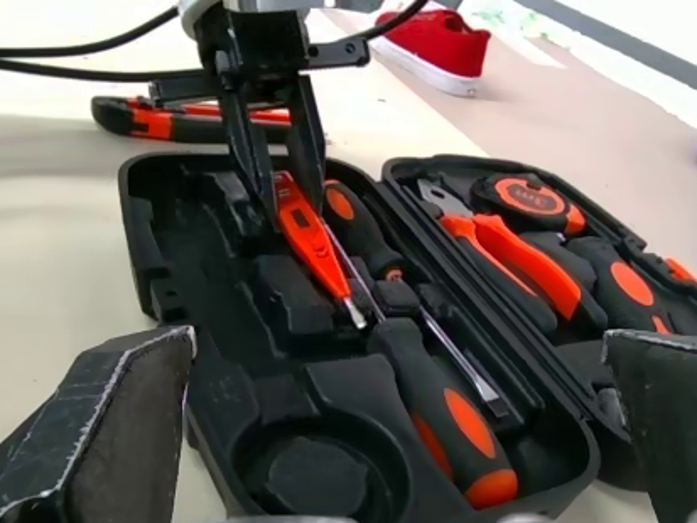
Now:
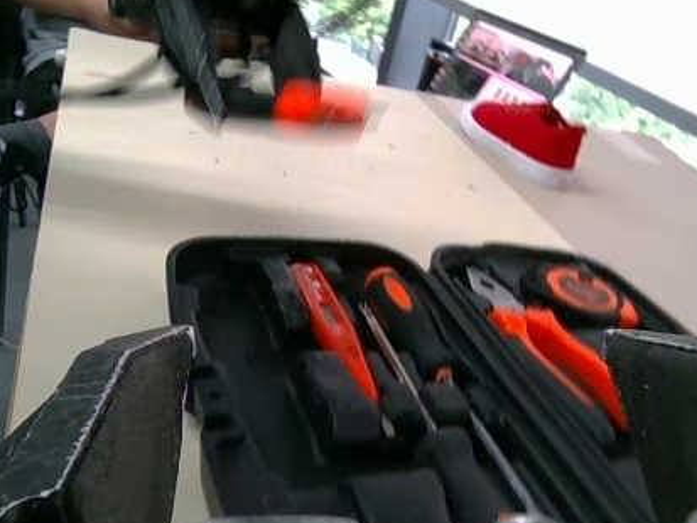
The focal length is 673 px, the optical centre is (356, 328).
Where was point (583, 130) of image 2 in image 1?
[487, 37]
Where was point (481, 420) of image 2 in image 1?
[431, 313]
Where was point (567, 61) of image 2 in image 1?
out of view
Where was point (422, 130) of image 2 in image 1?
hidden
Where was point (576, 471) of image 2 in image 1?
[521, 350]
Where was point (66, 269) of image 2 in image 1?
out of view
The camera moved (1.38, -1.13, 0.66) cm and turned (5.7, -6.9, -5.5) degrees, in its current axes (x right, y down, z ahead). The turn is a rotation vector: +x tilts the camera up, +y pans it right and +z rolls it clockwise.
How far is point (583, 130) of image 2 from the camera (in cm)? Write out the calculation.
Match in image 1: (487, 37)
Lens distortion: small
With the camera's turn undone = (487, 37) rotated by (-5.7, 6.9, 5.5) degrees = (591, 123)
Parallax in x = 591 - 583 = 8 px, too small to triangulate
Estimated depth ≈ 66.3 cm
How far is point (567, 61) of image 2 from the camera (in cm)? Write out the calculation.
Match in image 1: out of view, so can't triangulate
Estimated depth ≈ 105.1 cm
